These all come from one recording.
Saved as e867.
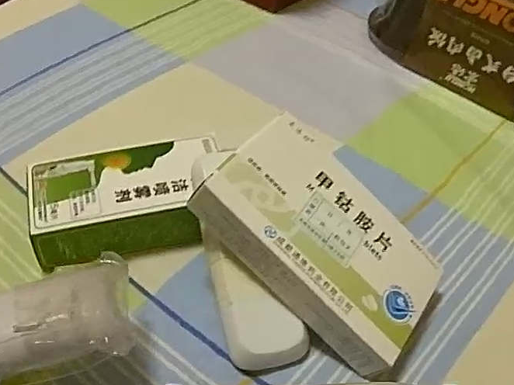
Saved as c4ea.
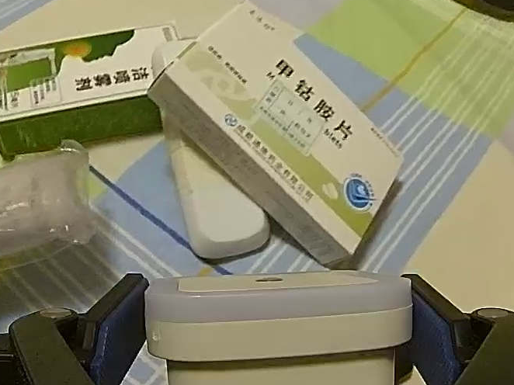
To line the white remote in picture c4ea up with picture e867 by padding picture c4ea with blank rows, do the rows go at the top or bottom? top
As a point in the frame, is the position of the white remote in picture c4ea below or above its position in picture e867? above
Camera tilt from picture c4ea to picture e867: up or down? up
